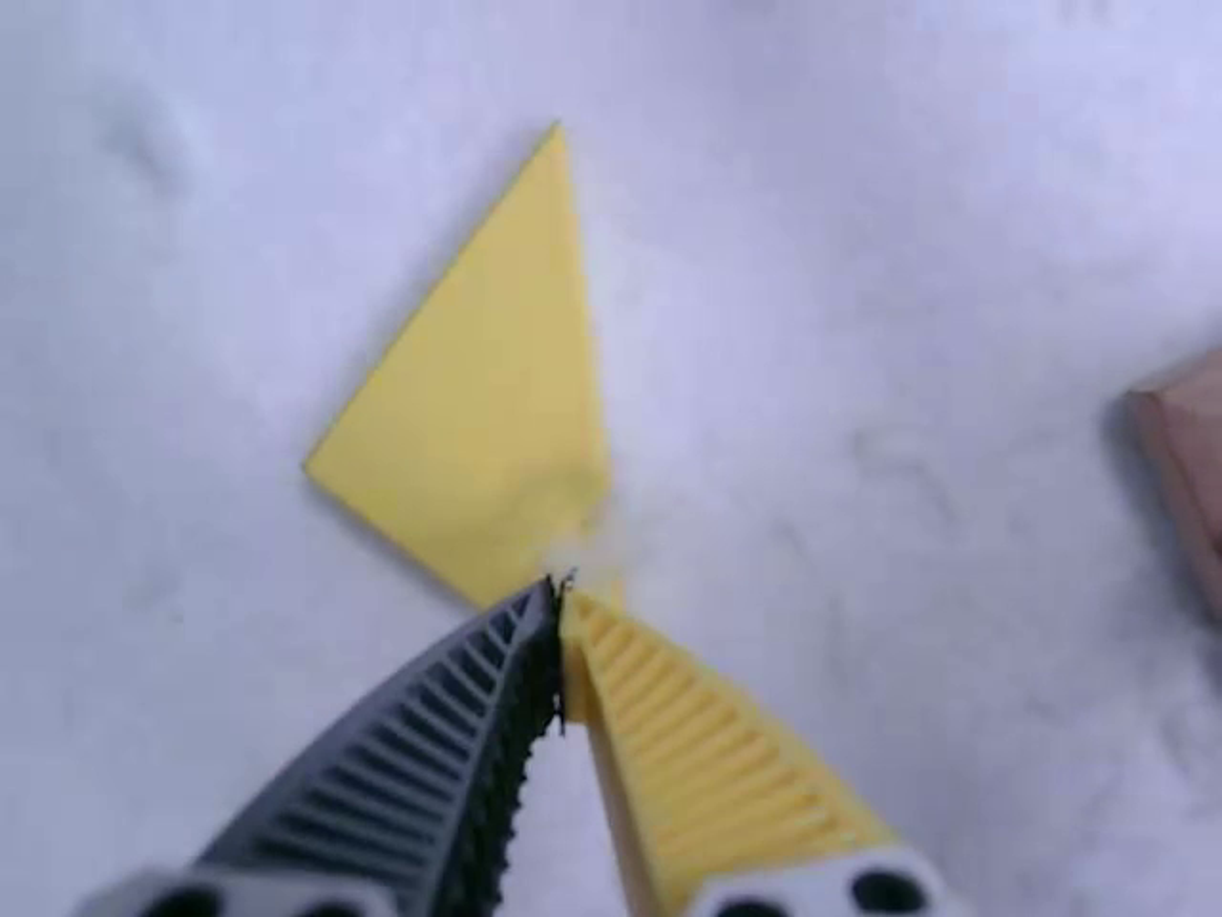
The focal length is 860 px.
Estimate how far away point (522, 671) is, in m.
0.11
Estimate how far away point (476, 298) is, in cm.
13.8
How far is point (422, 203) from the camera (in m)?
0.14
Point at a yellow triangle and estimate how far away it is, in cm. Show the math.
Pixel: (464, 449)
Endpoints: (427, 300), (600, 428)
Apparent size = √((600 - 427)² + (428 - 300)²) = 215 px
Actual size ≈ 3.5 cm
Distance = focal length · actual size / apparent size = 860 · 3.5 / 215 = 14.0 cm
